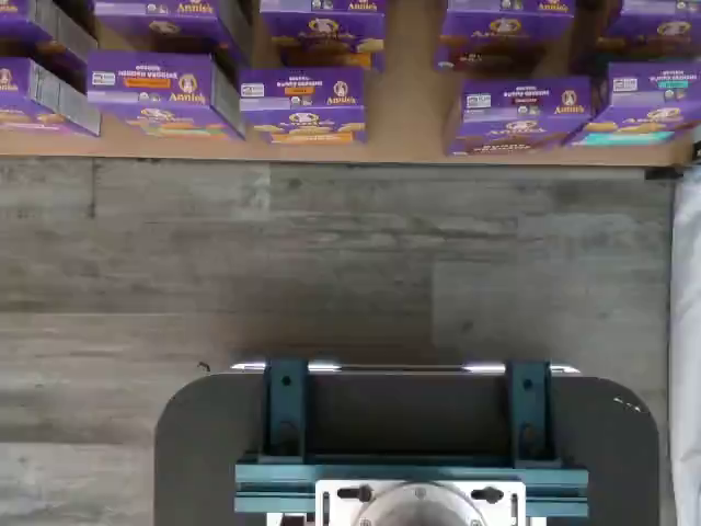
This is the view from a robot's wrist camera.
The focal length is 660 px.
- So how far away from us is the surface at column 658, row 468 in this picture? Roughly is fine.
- around 66 cm
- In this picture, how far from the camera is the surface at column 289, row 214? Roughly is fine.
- around 100 cm
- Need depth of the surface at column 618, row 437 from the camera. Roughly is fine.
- around 66 cm
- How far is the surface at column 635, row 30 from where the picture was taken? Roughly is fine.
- around 75 cm
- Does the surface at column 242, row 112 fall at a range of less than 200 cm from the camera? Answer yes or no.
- yes
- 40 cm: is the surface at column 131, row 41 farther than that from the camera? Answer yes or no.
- yes
